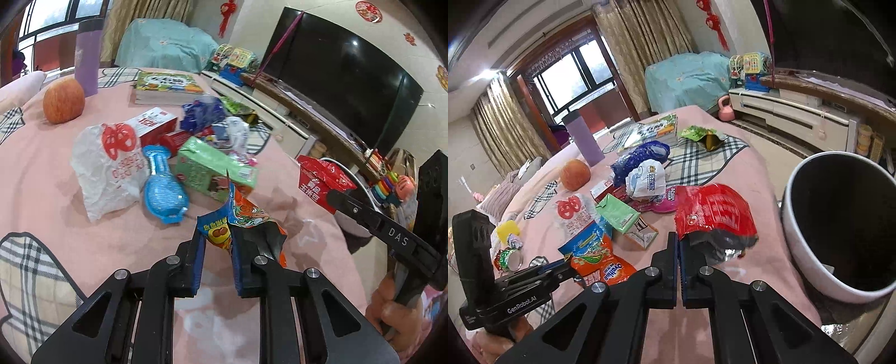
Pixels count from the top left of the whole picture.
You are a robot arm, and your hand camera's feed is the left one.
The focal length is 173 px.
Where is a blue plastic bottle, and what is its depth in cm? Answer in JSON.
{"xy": [163, 190], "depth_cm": 17.1}
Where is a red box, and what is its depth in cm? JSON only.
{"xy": [154, 123], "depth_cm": 22.5}
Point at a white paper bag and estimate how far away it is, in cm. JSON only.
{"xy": [112, 162], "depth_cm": 13.2}
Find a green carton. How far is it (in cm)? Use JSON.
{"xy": [213, 171], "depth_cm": 17.2}
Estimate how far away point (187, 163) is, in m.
0.18
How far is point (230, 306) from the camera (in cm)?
12.4
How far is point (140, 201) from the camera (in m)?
0.17
